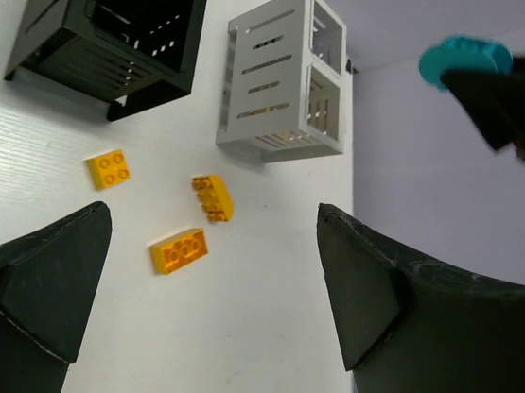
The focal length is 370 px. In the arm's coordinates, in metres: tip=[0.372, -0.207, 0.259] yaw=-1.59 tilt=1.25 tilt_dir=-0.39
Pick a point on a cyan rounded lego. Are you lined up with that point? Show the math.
Cyan rounded lego: at (458, 52)
Going straight down, the gripper lands at: (11, 227)
Gap right in the image ≈ 0.232 m
Gap up in the image ≈ 0.145 m
Image right, in the arm's axes = (cos(yaw), sin(yaw)) = (cos(-1.59), sin(-1.59)) = (-0.019, -1.000)
Image up, in the arm's axes = (-sin(yaw), cos(yaw)) = (1.000, -0.019)
Move = gap right × image right + gap up × image up = 0.232 × (-0.019, -1.000) + 0.145 × (1.000, -0.019) = (0.141, -0.235) m
Target = tip + move = (0.372, -0.207) + (0.141, -0.235) = (0.513, -0.442) m
Distance to move = √(0.141² + (-0.235)²) = 0.274 m
Lined up (within 0.02 m)? 0.274 ≥ 0.02, so no
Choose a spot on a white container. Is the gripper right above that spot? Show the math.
White container: at (282, 107)
Going straight down, the gripper lands at: (11, 227)
Gap right in the image ≈ 0.236 m
Gap up in the image ≈ 0.145 m
Image right, in the arm's axes = (cos(yaw), sin(yaw)) = (cos(-1.59), sin(-1.59)) = (-0.019, -1.000)
Image up, in the arm's axes = (-sin(yaw), cos(yaw)) = (1.000, -0.019)
Move = gap right × image right + gap up × image up = 0.236 × (-0.019, -1.000) + 0.145 × (1.000, -0.019) = (0.141, -0.239) m
Target = tip + move = (0.372, -0.207) + (0.141, -0.239) = (0.513, -0.446) m
Distance to move = √(0.141² + (-0.239)²) = 0.277 m
Lined up (within 0.02 m)? 0.277 ≥ 0.02, so no
